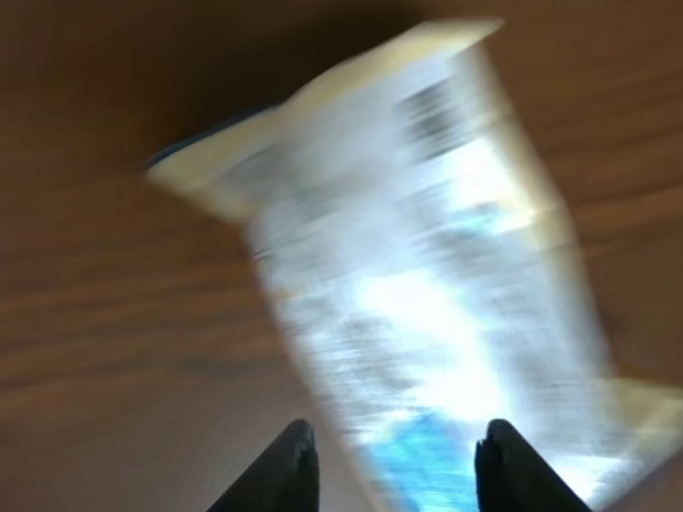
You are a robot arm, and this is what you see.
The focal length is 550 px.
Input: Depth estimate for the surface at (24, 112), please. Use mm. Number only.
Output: 225
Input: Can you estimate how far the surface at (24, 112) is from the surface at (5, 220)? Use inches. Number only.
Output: 1.7
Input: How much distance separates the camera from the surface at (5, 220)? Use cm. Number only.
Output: 22.2
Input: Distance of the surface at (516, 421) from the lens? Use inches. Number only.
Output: 7.8
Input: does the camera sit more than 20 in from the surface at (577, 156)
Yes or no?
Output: no
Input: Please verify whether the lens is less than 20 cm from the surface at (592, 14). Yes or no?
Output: no
